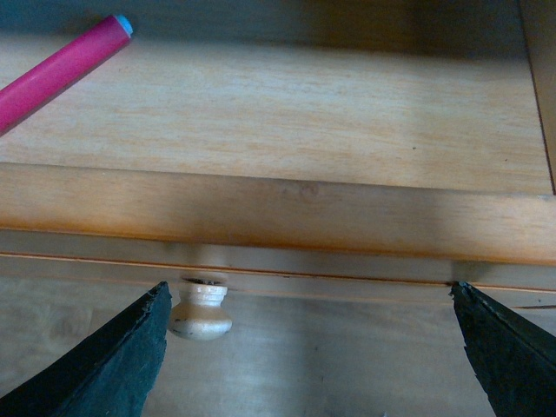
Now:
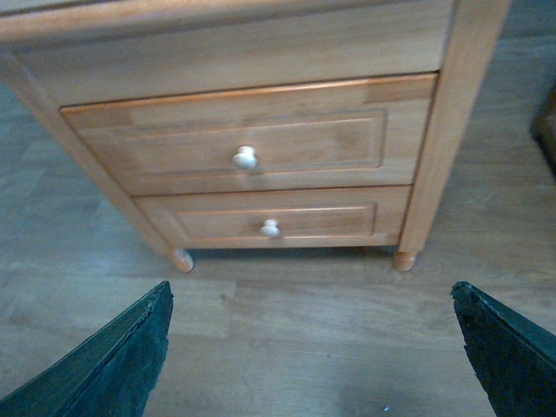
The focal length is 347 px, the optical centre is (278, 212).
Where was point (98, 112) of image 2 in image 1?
out of view
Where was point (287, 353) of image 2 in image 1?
[263, 337]
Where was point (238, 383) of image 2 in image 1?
[198, 375]
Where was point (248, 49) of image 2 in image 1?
out of view
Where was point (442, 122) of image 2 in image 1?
out of view
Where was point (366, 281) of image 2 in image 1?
hidden
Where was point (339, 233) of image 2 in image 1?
hidden
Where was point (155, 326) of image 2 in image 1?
on the gripper
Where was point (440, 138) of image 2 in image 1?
out of view
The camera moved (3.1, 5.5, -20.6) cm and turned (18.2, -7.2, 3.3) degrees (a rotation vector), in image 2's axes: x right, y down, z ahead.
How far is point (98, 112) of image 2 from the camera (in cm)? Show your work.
Match in image 1: out of view, so can't triangulate
Estimated depth: about 35.2 cm
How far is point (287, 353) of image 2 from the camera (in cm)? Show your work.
Match in image 1: (263, 337)
Lens distortion: small
Without the rotation = (263, 337) rotated by (-18.2, 7.2, -3.3) degrees = (321, 484)
Disparity in y = 484 - 353 = 131 px
Pixels from centre = 484 - 212 = 272 px
Depth = (focal length * move down - pixels from centre * move ahead) / disparity = (347 * 5.5 - 272 * (-20.6)) / 131 = (1908.5 - (-5603.2)) / 131 = 7511.7 / 131 = 57.3 cm
